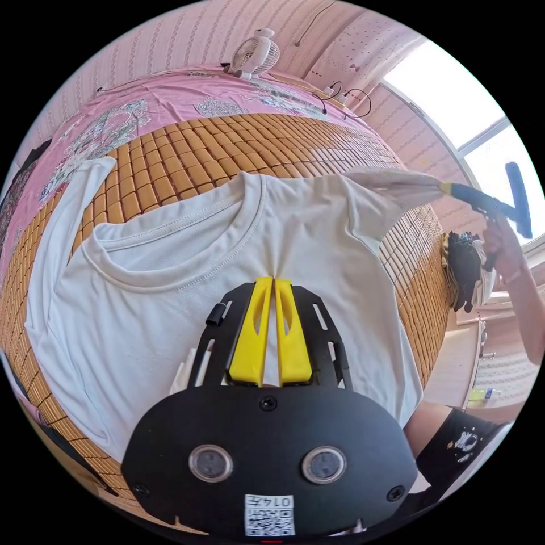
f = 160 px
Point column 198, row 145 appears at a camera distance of 19.4 centimeters.
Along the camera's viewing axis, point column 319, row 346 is 7.2 centimeters out.
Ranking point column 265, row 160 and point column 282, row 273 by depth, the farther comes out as point column 265, row 160.
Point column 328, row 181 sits 23.2 centimeters from the camera.
